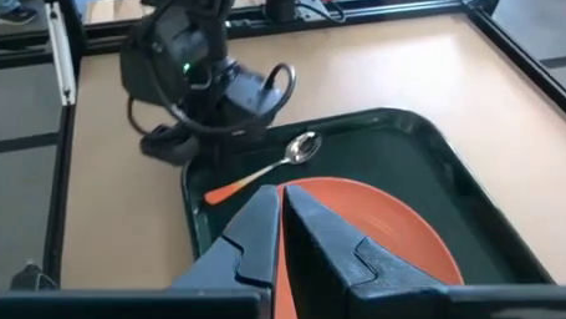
I'd like the distance from the camera to point (x=314, y=228). Report lengths in cm. Leave out the unit.
8.1
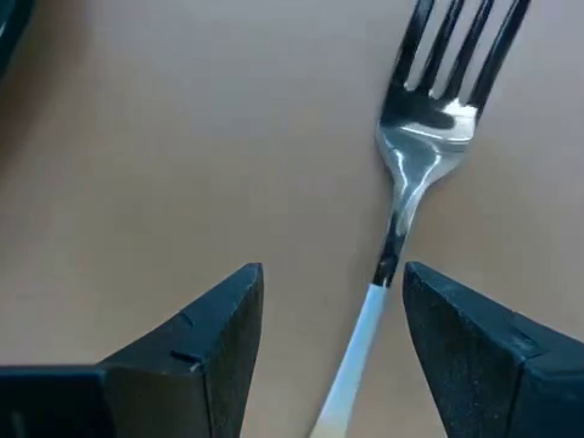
I'd like the distance from the camera to point (x=125, y=327). Report lengths in cm. Leave out the unit.
16.0
